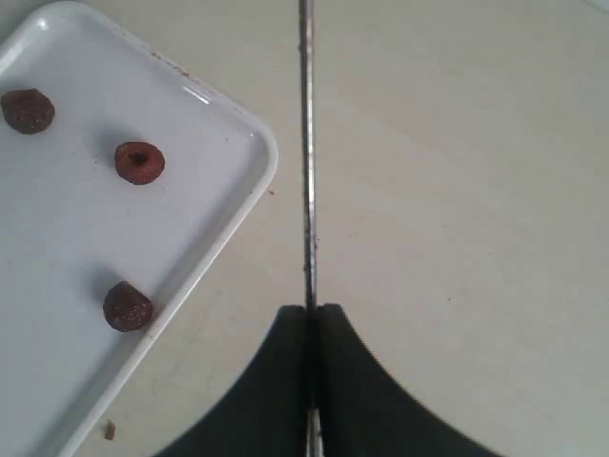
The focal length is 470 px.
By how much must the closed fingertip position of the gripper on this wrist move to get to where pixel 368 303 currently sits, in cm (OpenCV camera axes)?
(4.0, 2.5, 17.1)

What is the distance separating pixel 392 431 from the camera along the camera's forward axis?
0.215ft

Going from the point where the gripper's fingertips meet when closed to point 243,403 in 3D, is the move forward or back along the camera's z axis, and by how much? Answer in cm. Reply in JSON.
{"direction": "back", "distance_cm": 4.5}

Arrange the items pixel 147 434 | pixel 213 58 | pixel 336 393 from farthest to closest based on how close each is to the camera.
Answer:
pixel 213 58
pixel 147 434
pixel 336 393

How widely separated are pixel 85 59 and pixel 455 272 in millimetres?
279

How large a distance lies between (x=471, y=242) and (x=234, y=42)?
20.8cm

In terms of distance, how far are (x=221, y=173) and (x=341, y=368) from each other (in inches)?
9.10

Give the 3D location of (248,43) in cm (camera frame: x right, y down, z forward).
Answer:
(-3.7, -11.5, 32.5)

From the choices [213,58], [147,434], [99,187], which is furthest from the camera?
[213,58]

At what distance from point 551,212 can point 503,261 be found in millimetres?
47

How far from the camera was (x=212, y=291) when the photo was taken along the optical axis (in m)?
0.288

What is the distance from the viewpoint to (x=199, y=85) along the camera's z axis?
0.309m

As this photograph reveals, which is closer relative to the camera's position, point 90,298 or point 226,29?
point 90,298

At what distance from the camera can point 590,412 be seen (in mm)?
284

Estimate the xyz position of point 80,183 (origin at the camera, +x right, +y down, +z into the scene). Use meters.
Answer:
(-0.139, -0.016, 0.296)

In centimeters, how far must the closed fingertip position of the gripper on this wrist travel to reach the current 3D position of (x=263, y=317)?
17.1

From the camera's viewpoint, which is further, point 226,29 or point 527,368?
point 226,29

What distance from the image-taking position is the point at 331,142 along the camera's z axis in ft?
1.026

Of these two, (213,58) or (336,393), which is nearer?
(336,393)

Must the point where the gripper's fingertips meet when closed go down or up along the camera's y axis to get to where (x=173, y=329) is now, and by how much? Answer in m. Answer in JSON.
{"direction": "down", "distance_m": 0.039}

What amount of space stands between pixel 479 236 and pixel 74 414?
0.264 meters

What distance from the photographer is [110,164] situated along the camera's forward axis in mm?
300

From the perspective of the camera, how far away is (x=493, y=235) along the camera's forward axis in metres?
0.304

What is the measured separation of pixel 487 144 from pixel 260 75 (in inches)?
6.33

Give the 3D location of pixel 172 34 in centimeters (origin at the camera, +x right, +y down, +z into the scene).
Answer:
(-8.9, -12.0, 32.4)

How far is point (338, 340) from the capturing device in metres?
0.096

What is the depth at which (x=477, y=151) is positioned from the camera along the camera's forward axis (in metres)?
0.316
